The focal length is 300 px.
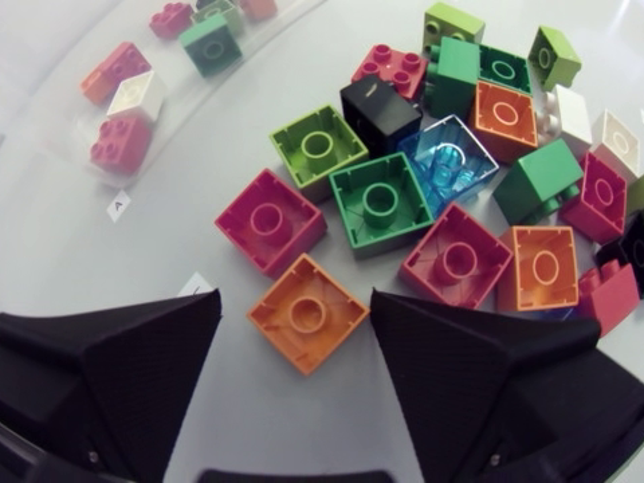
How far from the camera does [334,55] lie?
0.163 metres

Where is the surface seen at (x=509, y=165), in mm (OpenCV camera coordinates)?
(94, -35, 127)

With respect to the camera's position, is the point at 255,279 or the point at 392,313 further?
the point at 255,279

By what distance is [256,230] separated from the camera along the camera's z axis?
0.113 metres

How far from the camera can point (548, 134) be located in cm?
10.7

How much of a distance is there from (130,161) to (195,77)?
0.063 m

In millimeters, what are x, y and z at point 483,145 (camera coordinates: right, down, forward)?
(74, -42, 119)

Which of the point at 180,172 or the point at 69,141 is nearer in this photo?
the point at 69,141

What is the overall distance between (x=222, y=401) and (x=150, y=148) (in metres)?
0.145

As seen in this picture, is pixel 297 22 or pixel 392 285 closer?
pixel 392 285

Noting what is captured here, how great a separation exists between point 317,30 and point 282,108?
76mm

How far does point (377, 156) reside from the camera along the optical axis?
4.99 inches

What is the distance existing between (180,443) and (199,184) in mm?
137

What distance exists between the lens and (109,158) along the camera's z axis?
132mm

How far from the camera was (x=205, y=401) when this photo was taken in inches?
4.68

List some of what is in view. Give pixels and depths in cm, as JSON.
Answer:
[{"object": "pink brick", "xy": [269, 220], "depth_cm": 12.4}, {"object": "orange brick", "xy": [307, 313], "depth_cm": 11.1}, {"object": "dark green brick", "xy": [381, 201], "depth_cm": 12.0}]

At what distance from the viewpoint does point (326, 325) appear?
11.2cm

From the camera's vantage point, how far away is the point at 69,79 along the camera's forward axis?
0.083 metres
